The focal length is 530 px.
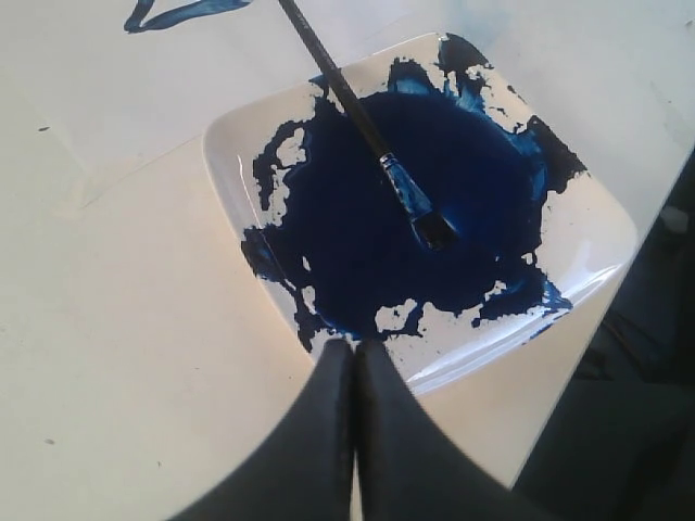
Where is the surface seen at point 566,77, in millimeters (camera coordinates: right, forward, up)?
(182, 445, 131)

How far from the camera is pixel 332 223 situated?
0.360 metres

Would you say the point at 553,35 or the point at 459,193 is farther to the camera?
the point at 553,35

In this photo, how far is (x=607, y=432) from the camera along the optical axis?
1.079 feet

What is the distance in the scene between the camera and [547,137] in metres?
0.390

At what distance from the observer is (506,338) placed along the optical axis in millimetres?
324

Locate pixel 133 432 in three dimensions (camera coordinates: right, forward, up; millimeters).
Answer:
(-117, 296, -108)

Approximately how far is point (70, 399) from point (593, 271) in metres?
0.324

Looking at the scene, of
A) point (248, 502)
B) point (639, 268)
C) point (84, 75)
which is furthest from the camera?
point (84, 75)

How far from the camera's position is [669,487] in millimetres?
318

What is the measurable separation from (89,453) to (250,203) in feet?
0.564

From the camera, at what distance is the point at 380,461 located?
7.3cm

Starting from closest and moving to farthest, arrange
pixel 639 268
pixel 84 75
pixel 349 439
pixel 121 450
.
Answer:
pixel 349 439 < pixel 121 450 < pixel 639 268 < pixel 84 75

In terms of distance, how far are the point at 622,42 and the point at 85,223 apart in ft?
1.497

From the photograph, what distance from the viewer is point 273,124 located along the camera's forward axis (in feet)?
1.261

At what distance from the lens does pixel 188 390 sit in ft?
1.011

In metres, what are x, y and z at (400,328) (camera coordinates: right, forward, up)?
(0.033, 0.329, -0.057)

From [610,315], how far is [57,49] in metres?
0.453

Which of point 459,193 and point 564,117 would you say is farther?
point 564,117

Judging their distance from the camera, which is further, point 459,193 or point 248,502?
point 459,193

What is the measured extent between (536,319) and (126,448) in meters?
0.247

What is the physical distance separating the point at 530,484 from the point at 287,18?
0.389 metres

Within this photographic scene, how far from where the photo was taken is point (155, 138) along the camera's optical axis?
1.269 ft
